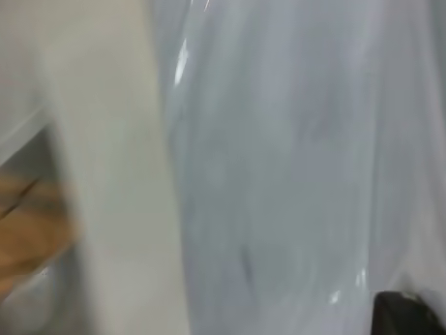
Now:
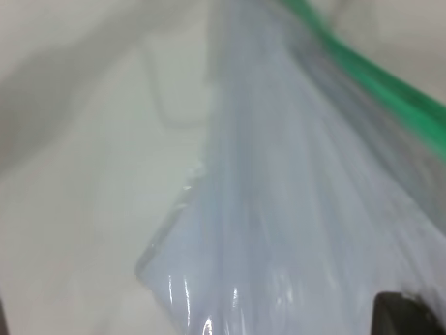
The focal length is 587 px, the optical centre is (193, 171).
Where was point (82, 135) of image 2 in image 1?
out of view
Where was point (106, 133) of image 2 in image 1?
out of view
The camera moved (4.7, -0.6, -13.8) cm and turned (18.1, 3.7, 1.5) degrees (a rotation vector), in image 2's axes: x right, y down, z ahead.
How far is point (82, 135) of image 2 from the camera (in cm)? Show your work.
Same point in image 1: out of view, so can't triangulate
Depth by eye ≈ 50.3 cm
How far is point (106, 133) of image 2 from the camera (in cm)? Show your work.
Same point in image 1: out of view, so can't triangulate
Depth by eye ≈ 48.5 cm
